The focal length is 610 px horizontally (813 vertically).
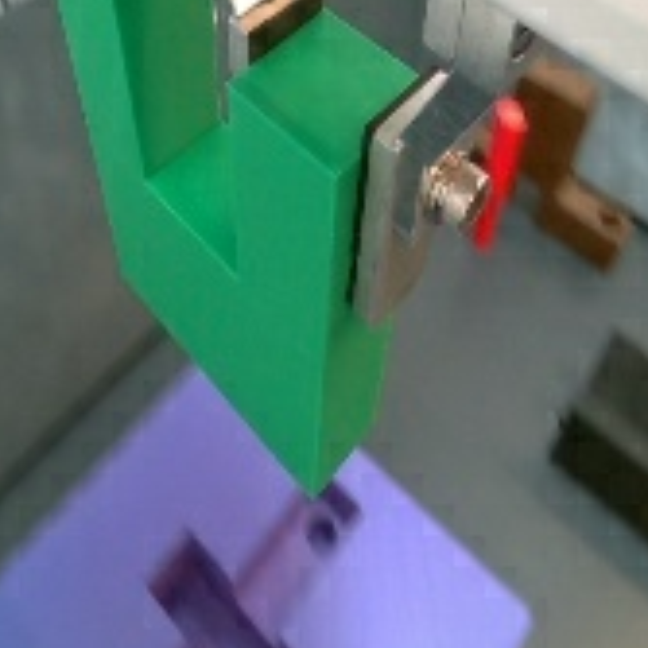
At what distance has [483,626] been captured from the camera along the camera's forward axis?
32.5 centimetres

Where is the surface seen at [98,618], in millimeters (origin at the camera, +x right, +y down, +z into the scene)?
(-120, 118, 311)

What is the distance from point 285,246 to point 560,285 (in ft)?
1.485

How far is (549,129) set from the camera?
1.721 ft

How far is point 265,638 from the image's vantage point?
13.15 inches

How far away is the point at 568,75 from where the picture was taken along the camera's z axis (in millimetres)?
517

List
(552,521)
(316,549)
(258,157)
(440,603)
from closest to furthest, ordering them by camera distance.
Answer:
(258,157)
(440,603)
(316,549)
(552,521)

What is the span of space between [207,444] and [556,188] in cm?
35.4

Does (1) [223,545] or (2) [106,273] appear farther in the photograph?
(2) [106,273]

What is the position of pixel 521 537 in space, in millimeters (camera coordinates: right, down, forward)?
(133, 108, 413)

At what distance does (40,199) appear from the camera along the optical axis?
1.382 feet

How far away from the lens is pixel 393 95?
12.8 cm

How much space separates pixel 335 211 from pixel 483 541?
332mm

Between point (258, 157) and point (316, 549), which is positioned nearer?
point (258, 157)

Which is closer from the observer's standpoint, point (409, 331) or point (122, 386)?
point (122, 386)

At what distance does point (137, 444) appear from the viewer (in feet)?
1.203

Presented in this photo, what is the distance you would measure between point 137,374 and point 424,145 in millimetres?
389

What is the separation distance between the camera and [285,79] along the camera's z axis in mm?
128

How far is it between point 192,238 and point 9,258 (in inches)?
11.68

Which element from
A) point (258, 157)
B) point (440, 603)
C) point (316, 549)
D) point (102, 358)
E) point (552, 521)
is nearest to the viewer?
point (258, 157)

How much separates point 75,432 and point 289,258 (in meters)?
0.347

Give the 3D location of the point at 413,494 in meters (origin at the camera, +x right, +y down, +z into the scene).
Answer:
(0.062, 0.089, 0.424)

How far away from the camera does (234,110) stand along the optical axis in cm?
13.0
